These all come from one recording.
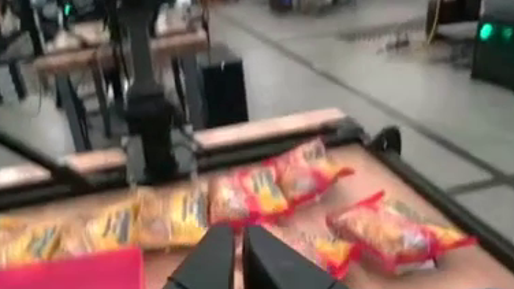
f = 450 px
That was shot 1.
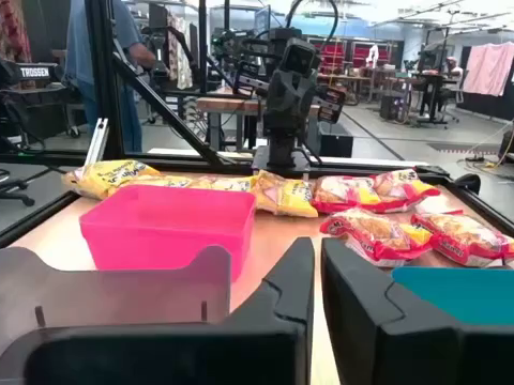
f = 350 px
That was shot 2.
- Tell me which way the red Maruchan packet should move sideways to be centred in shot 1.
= left
